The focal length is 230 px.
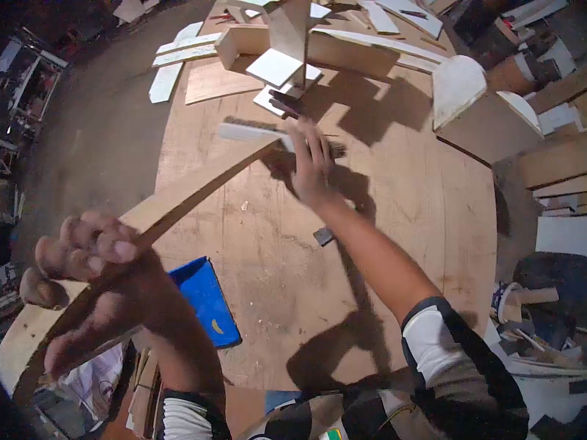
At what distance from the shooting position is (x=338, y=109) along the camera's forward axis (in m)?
0.63

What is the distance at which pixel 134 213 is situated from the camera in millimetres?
151

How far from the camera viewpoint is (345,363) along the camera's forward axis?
56.9cm

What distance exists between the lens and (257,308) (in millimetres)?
594

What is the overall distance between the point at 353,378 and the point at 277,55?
37.97 inches

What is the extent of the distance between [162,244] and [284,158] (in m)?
0.47

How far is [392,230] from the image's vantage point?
0.61 meters

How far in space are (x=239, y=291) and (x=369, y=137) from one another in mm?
594

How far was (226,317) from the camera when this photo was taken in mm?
588

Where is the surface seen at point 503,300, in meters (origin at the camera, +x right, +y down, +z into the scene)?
(1.409, 0.570, 0.944)

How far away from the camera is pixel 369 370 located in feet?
1.84

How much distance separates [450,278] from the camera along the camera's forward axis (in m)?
0.60

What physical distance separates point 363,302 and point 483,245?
1.668 feet

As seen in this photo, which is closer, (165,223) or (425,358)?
(165,223)

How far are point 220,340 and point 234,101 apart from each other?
29.02 inches

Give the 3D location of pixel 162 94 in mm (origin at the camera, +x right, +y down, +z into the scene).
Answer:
(-489, -452, 626)

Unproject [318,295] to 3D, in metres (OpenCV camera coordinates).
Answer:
(0.067, 0.209, 0.597)

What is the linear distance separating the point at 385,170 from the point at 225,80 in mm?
602

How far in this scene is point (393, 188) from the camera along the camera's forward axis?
617 mm
